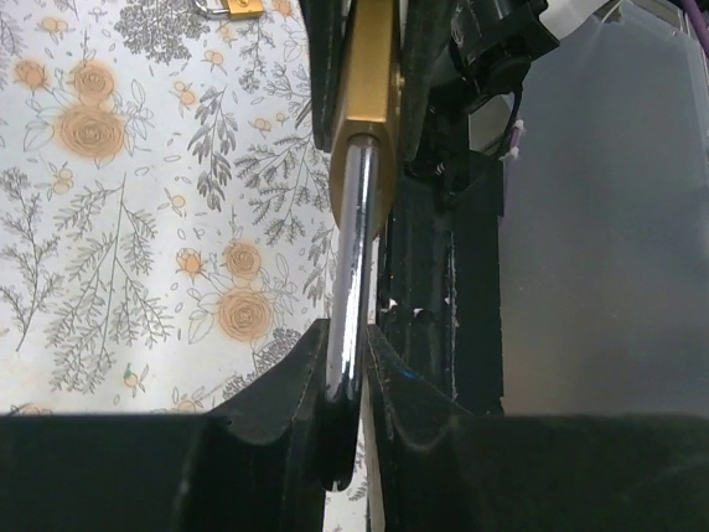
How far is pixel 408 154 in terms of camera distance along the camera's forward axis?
136 mm

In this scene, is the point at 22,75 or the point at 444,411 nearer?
the point at 444,411

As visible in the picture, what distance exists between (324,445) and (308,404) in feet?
0.042

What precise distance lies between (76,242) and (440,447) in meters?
0.347

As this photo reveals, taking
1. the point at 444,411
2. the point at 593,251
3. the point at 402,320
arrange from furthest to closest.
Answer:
1. the point at 593,251
2. the point at 402,320
3. the point at 444,411

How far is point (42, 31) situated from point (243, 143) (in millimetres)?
161

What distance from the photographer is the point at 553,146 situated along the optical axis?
0.559 metres

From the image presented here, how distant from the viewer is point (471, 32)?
384 mm

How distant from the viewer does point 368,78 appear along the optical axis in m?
0.110

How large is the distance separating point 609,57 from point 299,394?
0.733m

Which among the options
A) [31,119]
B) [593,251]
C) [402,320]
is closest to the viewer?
[31,119]

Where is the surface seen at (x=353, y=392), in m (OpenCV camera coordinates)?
(0.000, 0.025, 0.096)

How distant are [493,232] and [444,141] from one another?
0.101 meters

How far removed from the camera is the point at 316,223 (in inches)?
15.90

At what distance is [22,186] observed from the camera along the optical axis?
1.051ft

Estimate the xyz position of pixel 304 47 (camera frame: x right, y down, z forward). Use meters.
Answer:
(-0.046, -0.200, 0.446)

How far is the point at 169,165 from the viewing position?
1.199 ft

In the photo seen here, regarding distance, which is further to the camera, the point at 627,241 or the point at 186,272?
the point at 627,241

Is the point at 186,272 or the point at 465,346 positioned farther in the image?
the point at 465,346

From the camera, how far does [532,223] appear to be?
51.2cm

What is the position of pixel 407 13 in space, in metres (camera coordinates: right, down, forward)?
(0.012, -0.059, 0.114)

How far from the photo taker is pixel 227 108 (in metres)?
0.398

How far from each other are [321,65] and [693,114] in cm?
79.6
